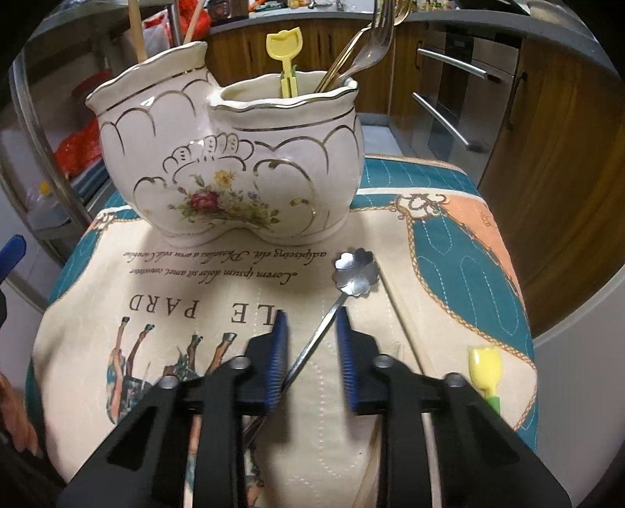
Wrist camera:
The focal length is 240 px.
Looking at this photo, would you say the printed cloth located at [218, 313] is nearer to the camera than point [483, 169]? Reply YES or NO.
YES.

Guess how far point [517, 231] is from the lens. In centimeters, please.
37 cm.

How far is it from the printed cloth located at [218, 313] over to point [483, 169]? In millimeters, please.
660 mm.

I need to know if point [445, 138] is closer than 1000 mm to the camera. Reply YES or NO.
YES.

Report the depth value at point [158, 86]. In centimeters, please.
8 cm.

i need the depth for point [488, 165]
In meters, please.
0.45 m.

